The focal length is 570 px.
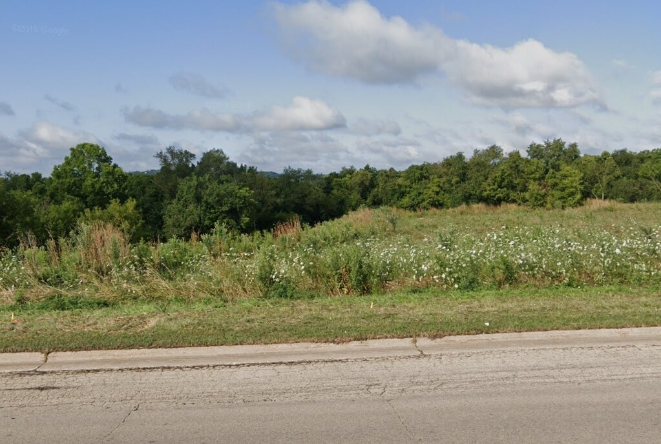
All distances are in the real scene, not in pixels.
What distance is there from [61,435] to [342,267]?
636cm

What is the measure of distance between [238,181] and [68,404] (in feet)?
227

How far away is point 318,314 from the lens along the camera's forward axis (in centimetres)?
837

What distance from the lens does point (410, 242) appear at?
630 inches

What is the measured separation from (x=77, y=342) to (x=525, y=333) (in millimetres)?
5545

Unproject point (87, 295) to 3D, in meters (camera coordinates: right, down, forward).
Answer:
(-4.27, 1.29, 9.97)

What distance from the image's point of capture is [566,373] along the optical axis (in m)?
5.80

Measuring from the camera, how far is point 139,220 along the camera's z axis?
2156 inches

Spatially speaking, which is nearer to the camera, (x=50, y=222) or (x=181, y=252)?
(x=181, y=252)

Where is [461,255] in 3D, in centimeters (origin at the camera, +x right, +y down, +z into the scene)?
(251, 64, 1088)

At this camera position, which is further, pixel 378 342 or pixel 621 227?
pixel 621 227

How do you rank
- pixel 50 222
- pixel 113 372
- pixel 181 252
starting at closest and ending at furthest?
pixel 113 372
pixel 181 252
pixel 50 222

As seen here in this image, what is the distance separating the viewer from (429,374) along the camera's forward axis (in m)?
5.81

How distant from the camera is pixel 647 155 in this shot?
237ft

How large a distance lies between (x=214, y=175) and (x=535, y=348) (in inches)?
2902

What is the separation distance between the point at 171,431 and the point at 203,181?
61.1m

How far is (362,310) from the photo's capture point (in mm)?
8547

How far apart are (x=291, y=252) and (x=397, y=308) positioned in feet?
12.6

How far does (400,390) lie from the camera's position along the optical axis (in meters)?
5.39

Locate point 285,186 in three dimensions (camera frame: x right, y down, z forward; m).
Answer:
(-6.31, -4.92, 79.25)

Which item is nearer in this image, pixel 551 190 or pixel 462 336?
pixel 462 336

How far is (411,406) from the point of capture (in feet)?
16.3

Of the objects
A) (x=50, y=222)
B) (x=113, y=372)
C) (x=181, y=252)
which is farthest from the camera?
(x=50, y=222)
